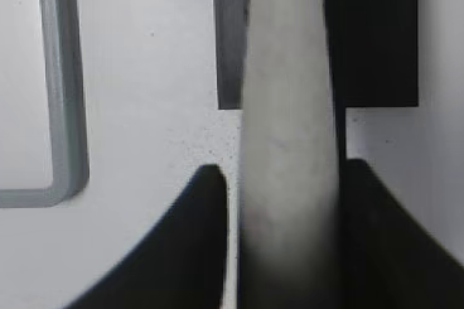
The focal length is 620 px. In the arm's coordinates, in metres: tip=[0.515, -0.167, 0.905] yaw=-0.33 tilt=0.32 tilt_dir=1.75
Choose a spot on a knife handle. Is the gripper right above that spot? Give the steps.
Knife handle: at (288, 119)
Spot straight below the gripper: (281, 214)
Error right in the image ≈ 0.004 m
Error up in the image ≈ 0.023 m
Image right, in the arm's axes = (cos(yaw), sin(yaw)) = (cos(-0.33), sin(-0.33)) = (0.946, -0.324)
Image up, in the arm's axes = (-sin(yaw), cos(yaw)) = (0.324, 0.946)
Move = error right × image right + error up × image up = 0.004 × (0.946, -0.324) + 0.023 × (0.324, 0.946) = (0.011, 0.020) m
New position = tip + move = (0.515, -0.167) + (0.011, 0.020) = (0.526, -0.147) m
Length of the move = √(0.011² + 0.020²) = 0.023 m
Lined up (within 0.02 m)? 0.023 ≥ 0.02, so no
